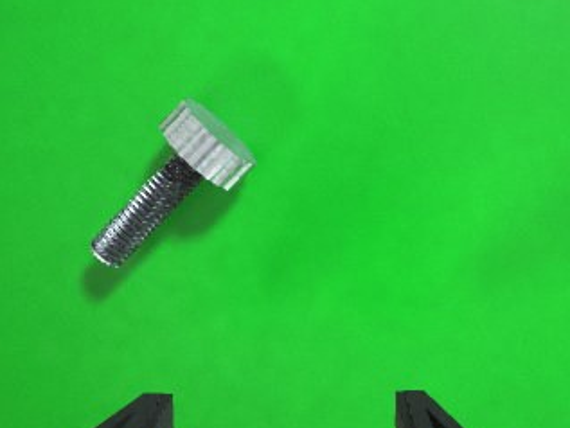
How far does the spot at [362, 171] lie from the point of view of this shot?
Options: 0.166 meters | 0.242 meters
0.166 meters
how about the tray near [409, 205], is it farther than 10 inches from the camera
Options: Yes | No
No
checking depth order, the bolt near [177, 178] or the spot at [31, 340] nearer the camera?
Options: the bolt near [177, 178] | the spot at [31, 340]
the bolt near [177, 178]
